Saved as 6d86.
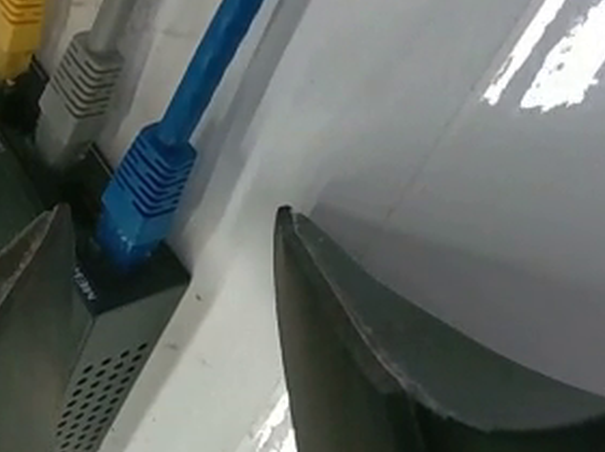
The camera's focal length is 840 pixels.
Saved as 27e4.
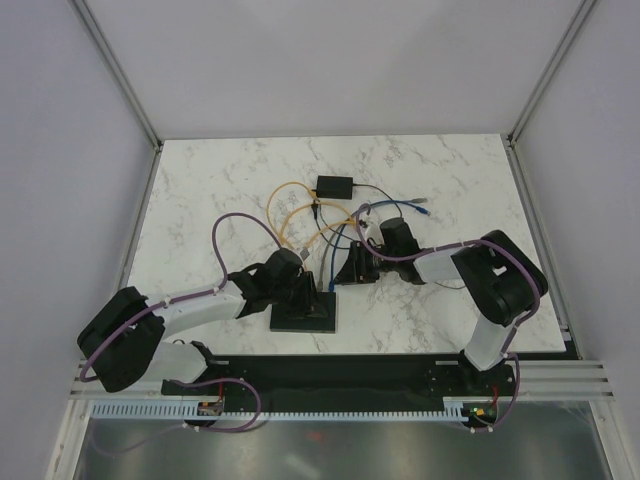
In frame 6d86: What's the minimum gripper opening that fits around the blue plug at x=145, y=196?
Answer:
14 mm
